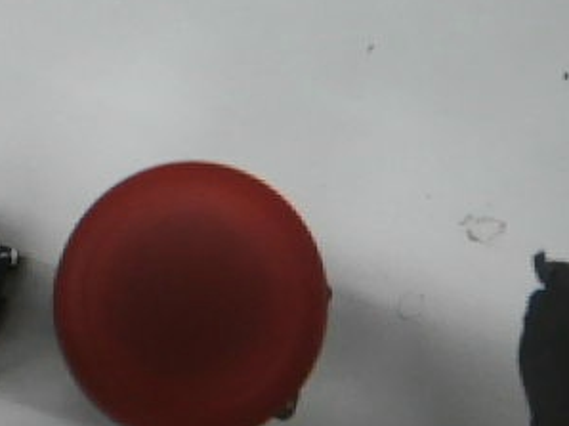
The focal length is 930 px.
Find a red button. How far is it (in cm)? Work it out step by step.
Pixel: (191, 300)
Edge pixels: (54, 302), (329, 302)
Size in the image = 329 − 54 = 275 px
True size ≈ 3.8 cm
Distance = focal length × true size / size in the image = 930 × 3.8 / 275 = 12.9 cm
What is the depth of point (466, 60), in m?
0.21
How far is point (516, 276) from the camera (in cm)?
20.1
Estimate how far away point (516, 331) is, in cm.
19.8
